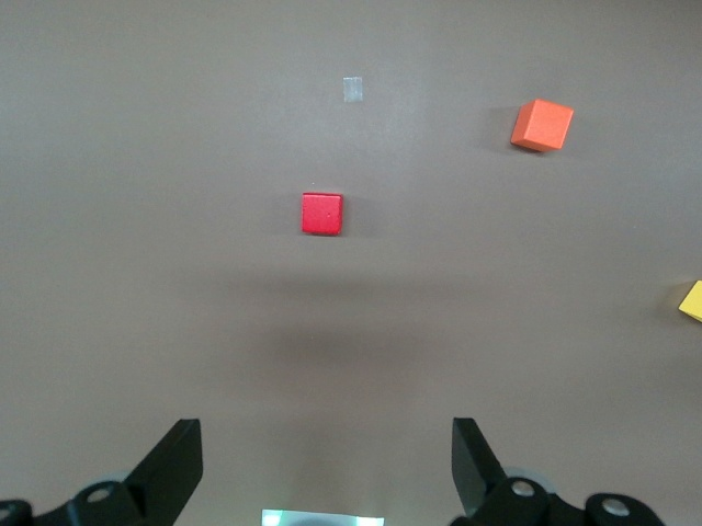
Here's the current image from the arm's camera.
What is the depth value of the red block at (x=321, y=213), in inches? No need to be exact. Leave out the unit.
21

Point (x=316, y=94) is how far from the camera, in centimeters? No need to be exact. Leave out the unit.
54

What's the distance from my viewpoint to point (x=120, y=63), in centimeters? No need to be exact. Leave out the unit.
53

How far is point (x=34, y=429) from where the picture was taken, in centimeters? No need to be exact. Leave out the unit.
65

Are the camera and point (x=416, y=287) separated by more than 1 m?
No.

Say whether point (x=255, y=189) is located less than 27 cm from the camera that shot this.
No.

